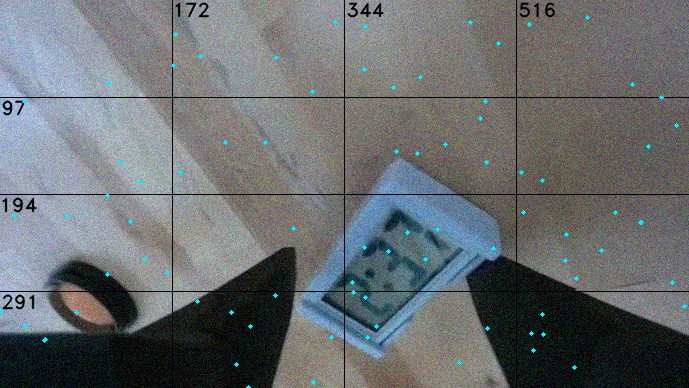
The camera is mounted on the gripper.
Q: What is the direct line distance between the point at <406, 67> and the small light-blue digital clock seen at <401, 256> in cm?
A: around 4.8 cm
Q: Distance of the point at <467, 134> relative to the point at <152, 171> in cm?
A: around 10.3 cm
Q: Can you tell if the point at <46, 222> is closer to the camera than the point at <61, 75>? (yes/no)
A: no
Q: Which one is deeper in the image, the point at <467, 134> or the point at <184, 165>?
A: the point at <184, 165>
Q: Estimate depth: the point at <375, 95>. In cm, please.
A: around 8.4 cm
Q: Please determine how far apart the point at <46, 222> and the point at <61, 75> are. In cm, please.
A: around 8.4 cm
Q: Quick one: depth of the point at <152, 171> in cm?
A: around 12.0 cm
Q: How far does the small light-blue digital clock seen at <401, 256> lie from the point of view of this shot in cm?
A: around 9.4 cm
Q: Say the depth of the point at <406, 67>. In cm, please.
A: around 7.8 cm
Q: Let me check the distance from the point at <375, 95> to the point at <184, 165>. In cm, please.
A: around 6.9 cm
